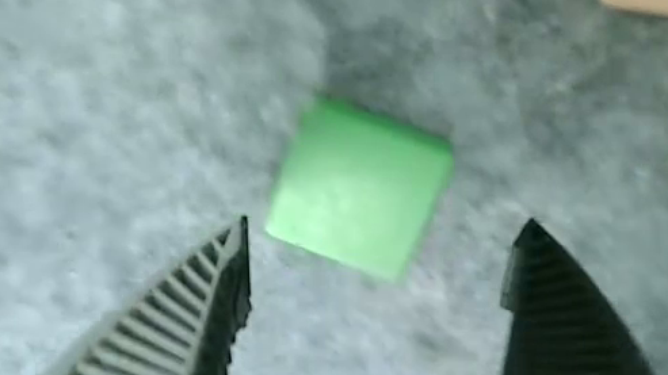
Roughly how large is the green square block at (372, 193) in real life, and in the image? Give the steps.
Actual span ≈ 3.4 cm
Opposite edges: (286, 160), (430, 216)
Span in pixels = √((430 - 286)² + (216 - 160)²) = 155 px
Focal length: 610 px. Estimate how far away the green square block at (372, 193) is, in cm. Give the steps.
Distance from the camera = focal length × actual span / span in pixels = 610 × 3.4 / 155 = 13.4 cm
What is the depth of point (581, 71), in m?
0.13
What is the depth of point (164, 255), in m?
0.16
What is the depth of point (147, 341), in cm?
9.1
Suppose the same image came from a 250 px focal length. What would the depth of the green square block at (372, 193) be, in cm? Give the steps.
Distance from the camera = focal length × actual span / span in pixels = 250 × 3.4 / 155 = 5.5 cm
